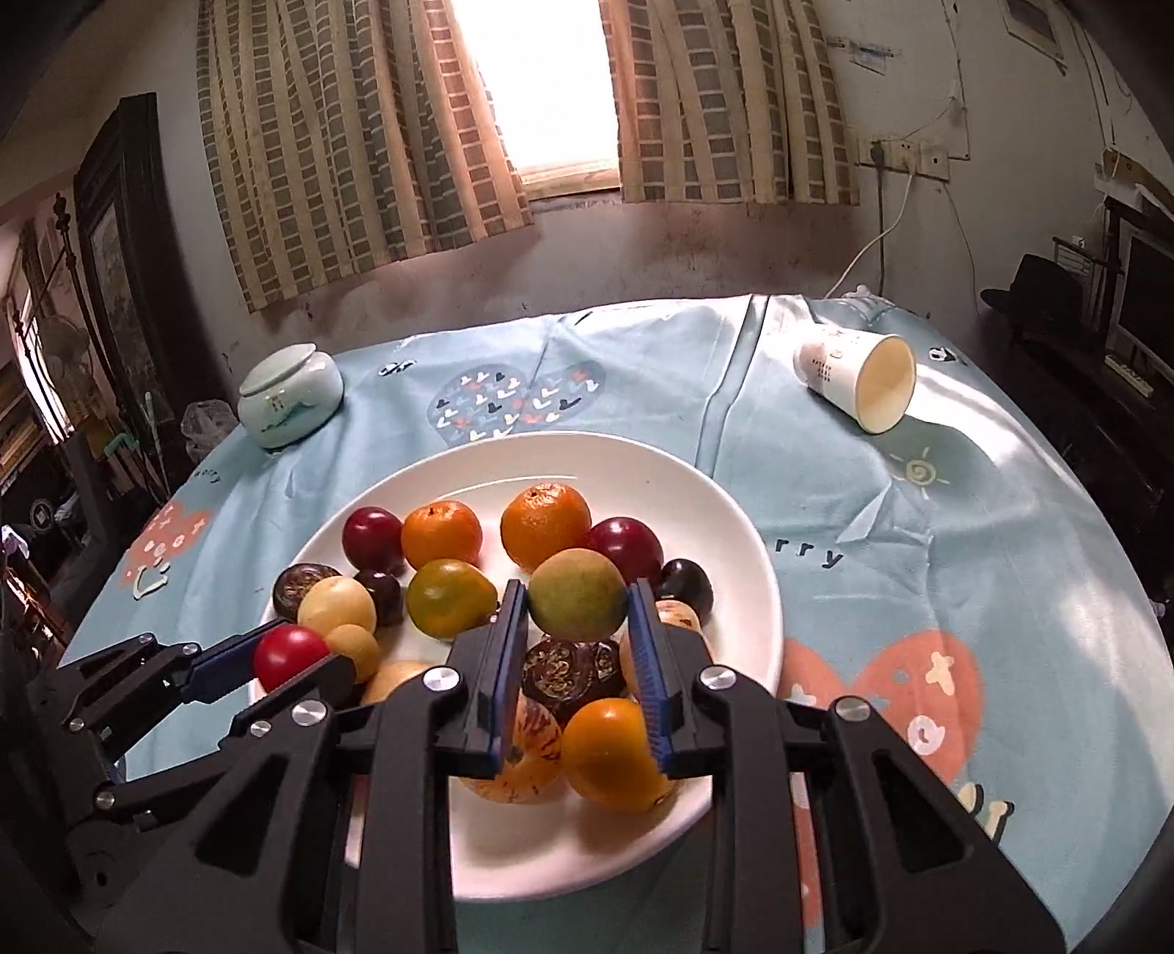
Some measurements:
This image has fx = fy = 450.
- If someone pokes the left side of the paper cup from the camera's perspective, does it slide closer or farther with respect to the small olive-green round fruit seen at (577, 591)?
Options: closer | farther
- farther
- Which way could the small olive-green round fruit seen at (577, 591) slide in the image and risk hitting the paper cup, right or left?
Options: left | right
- right
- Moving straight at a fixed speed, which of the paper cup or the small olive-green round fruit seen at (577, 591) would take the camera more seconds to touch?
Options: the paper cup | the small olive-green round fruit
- the paper cup
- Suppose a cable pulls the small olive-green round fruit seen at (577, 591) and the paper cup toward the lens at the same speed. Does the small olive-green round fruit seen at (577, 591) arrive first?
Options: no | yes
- yes
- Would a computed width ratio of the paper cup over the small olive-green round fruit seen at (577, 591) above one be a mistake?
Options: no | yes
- no
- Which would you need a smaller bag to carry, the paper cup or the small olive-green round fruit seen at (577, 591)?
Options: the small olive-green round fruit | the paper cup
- the small olive-green round fruit
